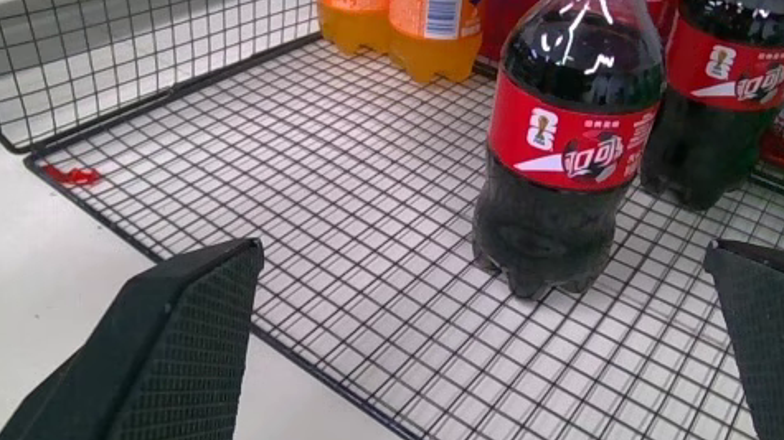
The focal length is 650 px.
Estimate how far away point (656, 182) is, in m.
0.350
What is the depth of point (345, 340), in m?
0.257
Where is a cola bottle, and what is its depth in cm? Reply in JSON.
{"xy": [571, 144], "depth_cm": 23.4}
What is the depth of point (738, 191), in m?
0.358
